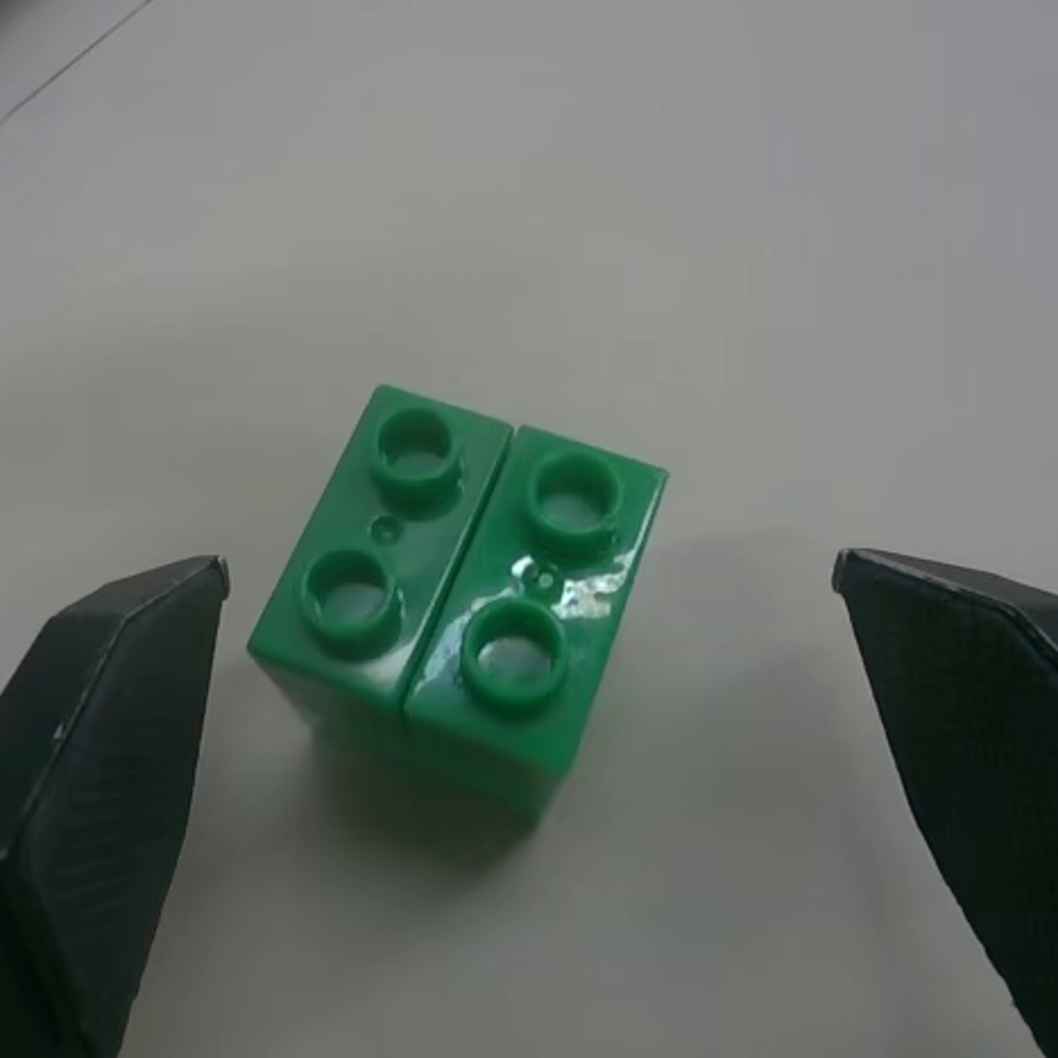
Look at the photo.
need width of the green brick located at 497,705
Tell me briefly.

The estimated width of the green brick located at 497,705 is 16 mm.

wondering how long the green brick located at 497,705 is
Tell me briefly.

Measured along its longest side, the green brick located at 497,705 is about 38 mm.

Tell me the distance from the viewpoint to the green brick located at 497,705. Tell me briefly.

The green brick located at 497,705 has a depth from the camera of 81 mm.

